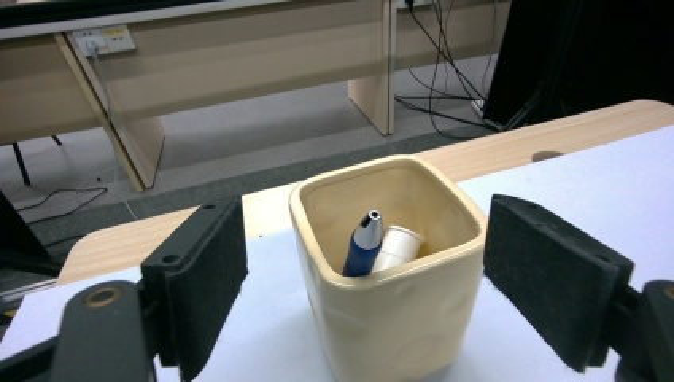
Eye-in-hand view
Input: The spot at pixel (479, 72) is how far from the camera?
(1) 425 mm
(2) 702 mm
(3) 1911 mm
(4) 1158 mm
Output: 3
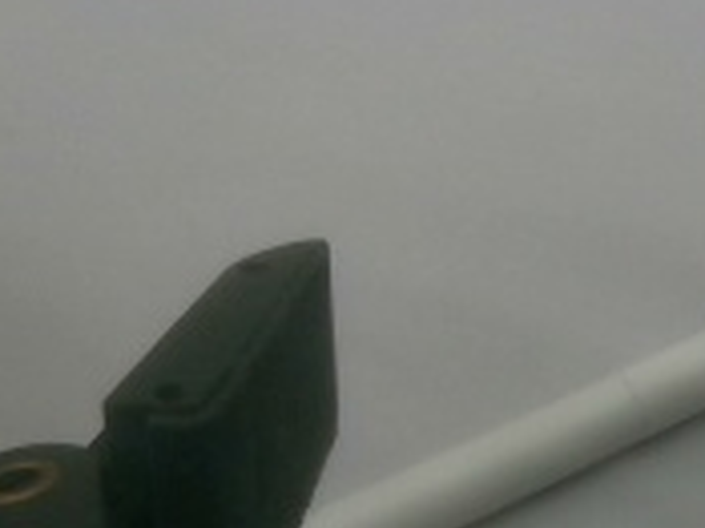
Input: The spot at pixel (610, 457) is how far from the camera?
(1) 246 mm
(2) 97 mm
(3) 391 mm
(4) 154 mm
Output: 4
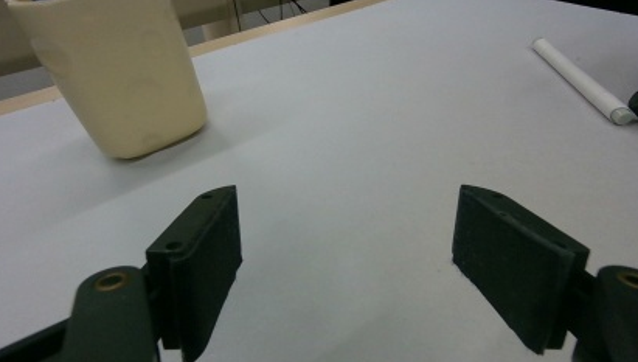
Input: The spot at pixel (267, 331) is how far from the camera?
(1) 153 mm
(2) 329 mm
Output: 1
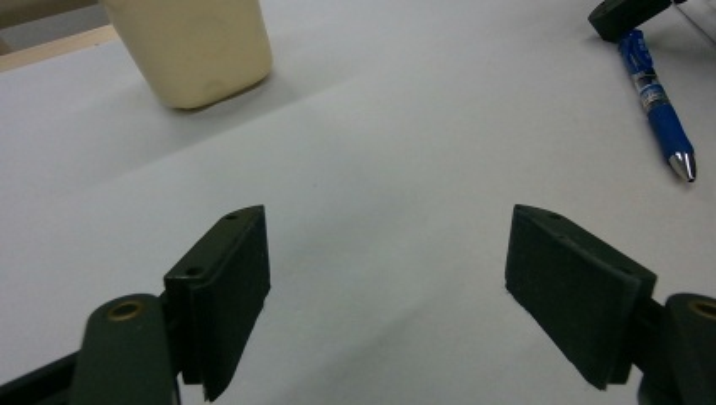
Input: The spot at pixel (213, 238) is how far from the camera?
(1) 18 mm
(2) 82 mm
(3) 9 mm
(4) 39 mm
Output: 2
